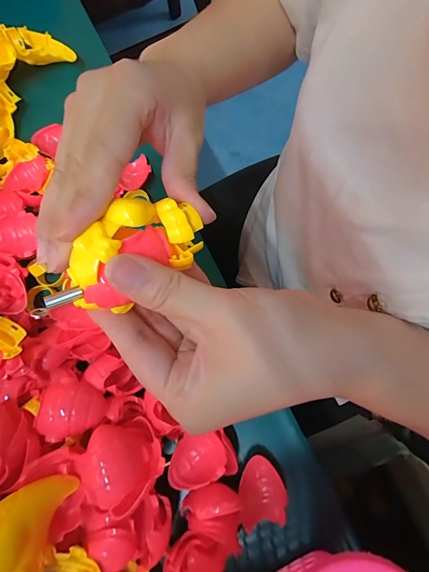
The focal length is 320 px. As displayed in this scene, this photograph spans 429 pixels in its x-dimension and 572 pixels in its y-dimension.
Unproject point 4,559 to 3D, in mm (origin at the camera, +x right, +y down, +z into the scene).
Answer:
(-108, 139, 201)

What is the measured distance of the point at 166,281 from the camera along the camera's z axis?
146 millimetres

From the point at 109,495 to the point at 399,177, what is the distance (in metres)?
0.255

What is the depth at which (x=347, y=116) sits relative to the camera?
0.178 meters

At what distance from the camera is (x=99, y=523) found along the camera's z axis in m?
0.245

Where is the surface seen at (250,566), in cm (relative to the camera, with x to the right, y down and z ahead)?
(2.9, 20.5, 27.3)

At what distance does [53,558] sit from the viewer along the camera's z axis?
9.33 inches

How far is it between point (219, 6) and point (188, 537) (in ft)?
1.360

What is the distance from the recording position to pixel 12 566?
0.203 metres

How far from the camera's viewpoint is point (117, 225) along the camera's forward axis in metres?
0.147

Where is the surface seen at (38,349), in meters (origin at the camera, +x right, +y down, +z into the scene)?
(-0.134, 0.045, 0.270)

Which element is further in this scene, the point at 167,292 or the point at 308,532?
the point at 308,532

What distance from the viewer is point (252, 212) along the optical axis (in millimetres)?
469

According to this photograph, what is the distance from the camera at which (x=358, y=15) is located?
0.540ft

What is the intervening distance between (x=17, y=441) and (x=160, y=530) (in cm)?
11.1

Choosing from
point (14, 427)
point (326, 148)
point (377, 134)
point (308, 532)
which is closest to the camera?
point (377, 134)

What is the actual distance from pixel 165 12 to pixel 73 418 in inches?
61.87

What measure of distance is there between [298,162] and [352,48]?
0.280 feet

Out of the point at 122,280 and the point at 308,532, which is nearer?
the point at 122,280

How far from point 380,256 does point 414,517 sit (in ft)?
2.846

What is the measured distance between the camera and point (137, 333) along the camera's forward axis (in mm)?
167

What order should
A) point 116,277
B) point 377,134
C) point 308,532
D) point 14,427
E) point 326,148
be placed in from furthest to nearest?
point 308,532 > point 14,427 > point 326,148 > point 377,134 > point 116,277
